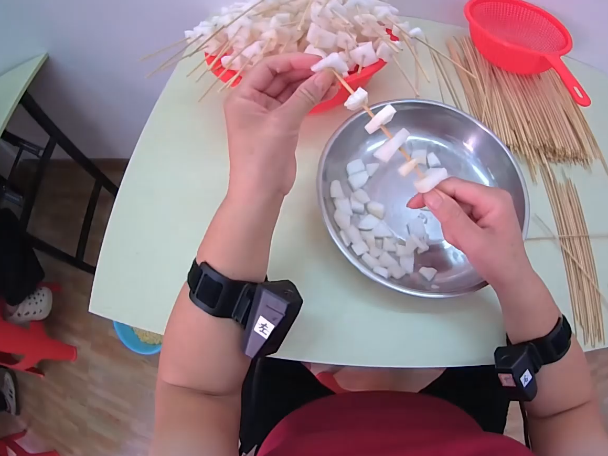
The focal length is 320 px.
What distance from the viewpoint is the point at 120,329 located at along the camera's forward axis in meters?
0.893

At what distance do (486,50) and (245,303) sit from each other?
0.490 meters

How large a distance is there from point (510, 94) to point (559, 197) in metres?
0.180

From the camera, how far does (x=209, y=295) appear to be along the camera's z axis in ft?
0.809

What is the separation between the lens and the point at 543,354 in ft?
0.757

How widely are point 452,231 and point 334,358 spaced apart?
0.588 feet

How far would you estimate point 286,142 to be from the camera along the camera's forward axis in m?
0.230

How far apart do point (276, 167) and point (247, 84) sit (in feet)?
0.231

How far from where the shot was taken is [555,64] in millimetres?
304

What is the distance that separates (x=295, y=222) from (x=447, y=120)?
210 mm

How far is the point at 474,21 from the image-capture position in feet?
1.224

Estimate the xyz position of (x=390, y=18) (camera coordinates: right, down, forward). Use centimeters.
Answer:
(9.4, -24.8, 31.3)

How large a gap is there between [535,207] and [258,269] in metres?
0.361

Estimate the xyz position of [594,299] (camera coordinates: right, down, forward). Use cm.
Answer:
(37.8, 10.5, 29.1)

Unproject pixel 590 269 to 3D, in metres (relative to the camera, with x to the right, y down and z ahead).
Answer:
(0.383, 0.065, 0.307)

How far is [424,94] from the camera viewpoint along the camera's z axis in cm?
43.8

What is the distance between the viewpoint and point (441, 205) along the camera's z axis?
236mm

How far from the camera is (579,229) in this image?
1.080 ft
